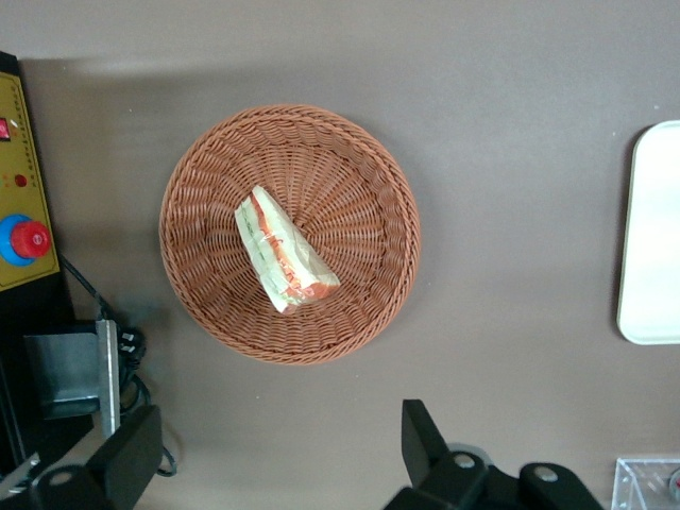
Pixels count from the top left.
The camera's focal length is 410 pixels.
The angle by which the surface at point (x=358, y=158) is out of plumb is 25 deg.
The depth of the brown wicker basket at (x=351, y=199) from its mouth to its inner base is 0.042 m.
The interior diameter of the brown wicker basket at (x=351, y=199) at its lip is 0.275 m.
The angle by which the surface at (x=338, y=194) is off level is 8 deg.
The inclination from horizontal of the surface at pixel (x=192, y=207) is 58 deg.
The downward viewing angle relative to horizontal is 77 deg.
